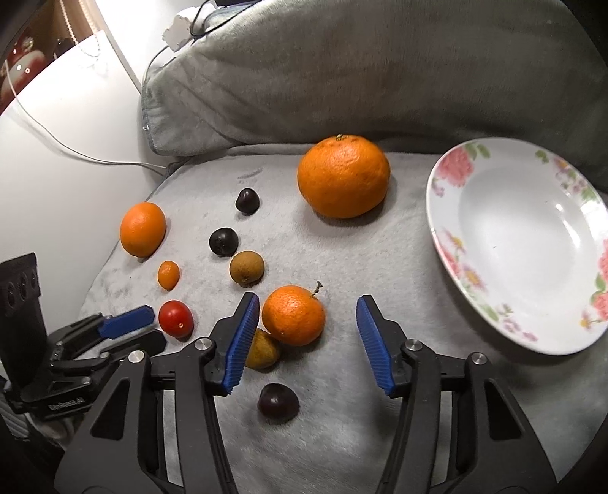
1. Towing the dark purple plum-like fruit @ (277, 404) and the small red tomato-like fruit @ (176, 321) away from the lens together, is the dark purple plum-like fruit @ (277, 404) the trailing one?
yes
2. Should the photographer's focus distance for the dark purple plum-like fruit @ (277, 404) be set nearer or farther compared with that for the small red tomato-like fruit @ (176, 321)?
nearer
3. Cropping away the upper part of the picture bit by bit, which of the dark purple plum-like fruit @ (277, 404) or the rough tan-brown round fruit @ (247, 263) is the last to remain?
the dark purple plum-like fruit
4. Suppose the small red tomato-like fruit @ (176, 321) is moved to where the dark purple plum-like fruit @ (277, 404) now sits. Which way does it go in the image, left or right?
right
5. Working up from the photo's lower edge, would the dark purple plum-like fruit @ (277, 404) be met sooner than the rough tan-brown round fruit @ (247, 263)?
yes
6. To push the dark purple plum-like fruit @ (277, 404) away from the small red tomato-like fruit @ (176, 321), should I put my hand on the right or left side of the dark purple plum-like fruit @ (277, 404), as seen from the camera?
left
